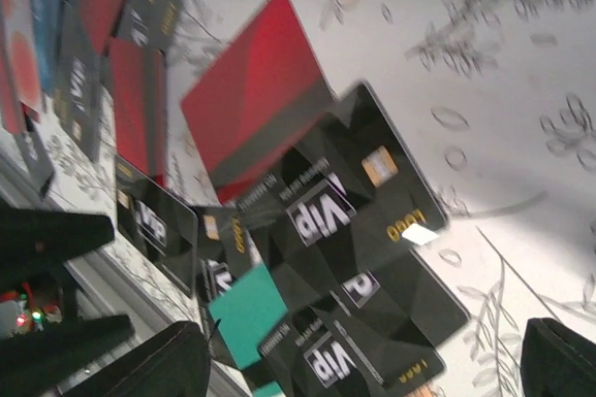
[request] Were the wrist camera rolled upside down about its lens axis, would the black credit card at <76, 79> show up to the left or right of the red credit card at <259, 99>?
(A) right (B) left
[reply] A
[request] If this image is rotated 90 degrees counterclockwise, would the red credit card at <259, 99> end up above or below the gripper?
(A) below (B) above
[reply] A
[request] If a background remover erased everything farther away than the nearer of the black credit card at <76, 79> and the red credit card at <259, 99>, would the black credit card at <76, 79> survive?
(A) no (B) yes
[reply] A
